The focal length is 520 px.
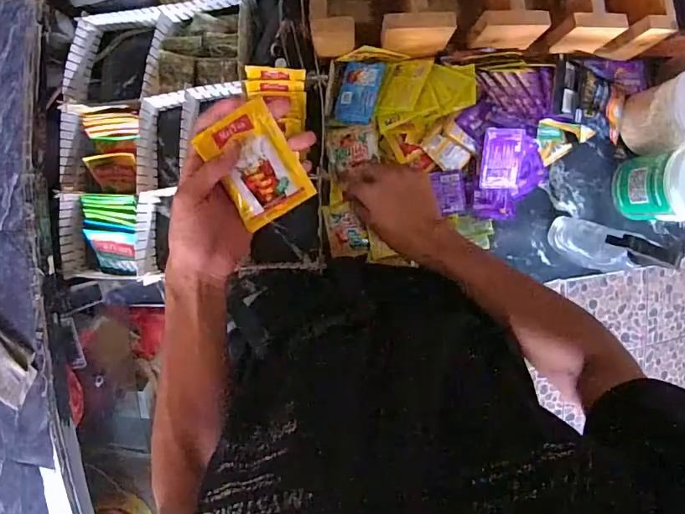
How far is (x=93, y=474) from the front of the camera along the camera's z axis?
3.313ft

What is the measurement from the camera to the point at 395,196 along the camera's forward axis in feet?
1.850

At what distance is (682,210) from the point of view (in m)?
0.522

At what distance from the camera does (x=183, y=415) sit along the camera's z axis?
0.437 metres

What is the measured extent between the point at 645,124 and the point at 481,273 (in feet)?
1.113

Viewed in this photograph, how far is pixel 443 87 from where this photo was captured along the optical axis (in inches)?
23.21

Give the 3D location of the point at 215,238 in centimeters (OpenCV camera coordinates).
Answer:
(-10.9, -1.5, 43.9)

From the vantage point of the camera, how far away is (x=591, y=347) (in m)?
0.441

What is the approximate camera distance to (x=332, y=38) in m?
0.524

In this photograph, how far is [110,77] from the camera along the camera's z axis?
64.8 centimetres

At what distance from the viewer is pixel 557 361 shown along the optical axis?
0.452m

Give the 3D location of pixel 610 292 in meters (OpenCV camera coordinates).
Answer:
(0.817, 0.140, 1.430)

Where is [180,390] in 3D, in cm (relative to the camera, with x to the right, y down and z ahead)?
(-14.2, 12.4, 43.7)
